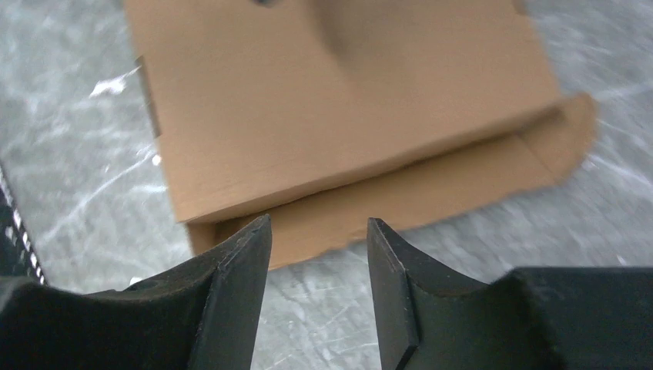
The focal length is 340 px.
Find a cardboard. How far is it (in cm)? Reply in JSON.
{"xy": [313, 92], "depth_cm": 22.0}
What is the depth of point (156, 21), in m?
0.233
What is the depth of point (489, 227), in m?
0.267
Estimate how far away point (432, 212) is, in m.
0.261
